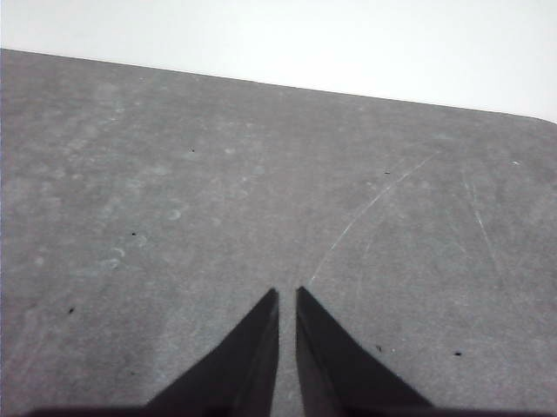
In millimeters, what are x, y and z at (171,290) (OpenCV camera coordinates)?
(-79, 58, 274)

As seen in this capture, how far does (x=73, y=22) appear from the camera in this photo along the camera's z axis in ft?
2.12

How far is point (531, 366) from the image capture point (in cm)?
26.3

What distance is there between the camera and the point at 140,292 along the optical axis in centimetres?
27.0

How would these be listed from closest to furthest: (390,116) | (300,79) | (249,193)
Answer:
(249,193) → (390,116) → (300,79)

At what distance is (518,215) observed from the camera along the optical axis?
42.8cm

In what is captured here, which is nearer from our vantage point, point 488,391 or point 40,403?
point 40,403

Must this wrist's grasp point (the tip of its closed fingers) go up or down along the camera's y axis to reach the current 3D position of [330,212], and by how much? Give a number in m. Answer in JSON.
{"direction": "up", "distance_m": 0.025}

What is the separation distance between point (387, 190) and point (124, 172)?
0.916 feet

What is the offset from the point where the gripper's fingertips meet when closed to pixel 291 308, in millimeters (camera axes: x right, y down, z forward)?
(4, 42, 152)

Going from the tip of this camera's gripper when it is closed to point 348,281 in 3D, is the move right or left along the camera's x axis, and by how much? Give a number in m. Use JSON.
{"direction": "right", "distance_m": 0.048}

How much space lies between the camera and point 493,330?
0.933ft

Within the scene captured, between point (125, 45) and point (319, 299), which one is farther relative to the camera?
point (125, 45)

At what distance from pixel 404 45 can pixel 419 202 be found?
14.25 inches

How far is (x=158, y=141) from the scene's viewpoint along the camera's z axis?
0.46 meters

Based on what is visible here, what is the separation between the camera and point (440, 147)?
0.57 m

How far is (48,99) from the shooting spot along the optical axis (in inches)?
20.50

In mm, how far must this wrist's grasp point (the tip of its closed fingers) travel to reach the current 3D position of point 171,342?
146

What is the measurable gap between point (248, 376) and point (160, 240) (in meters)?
0.26

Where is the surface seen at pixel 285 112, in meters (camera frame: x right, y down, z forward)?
(-0.001, -0.145, 0.599)

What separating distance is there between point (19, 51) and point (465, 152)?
746mm

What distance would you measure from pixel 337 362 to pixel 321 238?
27.0cm

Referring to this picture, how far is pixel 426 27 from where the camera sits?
25.41 inches

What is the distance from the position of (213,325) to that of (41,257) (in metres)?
0.14

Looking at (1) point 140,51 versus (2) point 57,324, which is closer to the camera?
(2) point 57,324

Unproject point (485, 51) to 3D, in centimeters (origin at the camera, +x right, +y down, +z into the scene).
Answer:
(33.7, -26.3, 66.5)

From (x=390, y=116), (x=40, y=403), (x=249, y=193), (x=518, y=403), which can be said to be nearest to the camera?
(x=40, y=403)
